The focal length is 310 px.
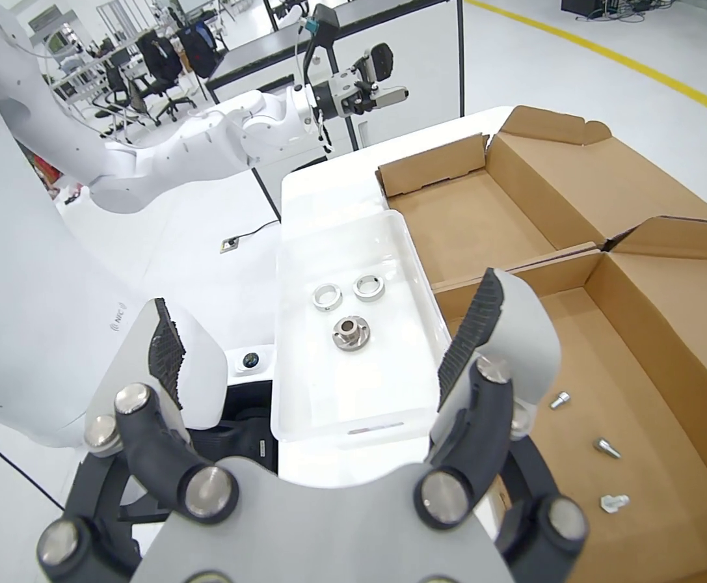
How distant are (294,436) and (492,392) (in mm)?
276

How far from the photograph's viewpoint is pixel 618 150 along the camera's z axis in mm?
592

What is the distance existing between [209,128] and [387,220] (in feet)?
1.07

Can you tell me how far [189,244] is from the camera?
2.13 metres

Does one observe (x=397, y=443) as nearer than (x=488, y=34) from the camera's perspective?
Yes

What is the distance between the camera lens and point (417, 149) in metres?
0.72

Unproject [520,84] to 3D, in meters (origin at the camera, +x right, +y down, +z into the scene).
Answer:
(1.230, -1.520, 2.231)

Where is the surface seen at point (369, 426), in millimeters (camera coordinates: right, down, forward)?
(13, 132, 309)

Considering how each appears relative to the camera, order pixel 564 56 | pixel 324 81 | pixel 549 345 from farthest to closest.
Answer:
pixel 564 56 → pixel 324 81 → pixel 549 345

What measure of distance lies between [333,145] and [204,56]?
10.991 ft

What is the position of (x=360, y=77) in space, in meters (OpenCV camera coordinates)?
(0.010, -0.355, 0.497)

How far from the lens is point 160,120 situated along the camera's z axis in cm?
374.0

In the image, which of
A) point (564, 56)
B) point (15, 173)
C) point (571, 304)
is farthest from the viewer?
point (564, 56)

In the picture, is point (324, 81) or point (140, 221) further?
point (140, 221)

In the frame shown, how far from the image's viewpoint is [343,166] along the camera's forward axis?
77.1 centimetres

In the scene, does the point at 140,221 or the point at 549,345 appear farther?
the point at 140,221

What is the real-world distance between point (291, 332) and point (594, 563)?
428mm

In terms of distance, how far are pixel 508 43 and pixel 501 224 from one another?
3.30 meters

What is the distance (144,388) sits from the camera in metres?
0.07

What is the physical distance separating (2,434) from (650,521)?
99.50 inches

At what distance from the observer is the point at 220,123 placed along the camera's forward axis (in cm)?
47.8

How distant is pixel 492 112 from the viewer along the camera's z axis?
72.4cm

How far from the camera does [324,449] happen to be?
380 millimetres
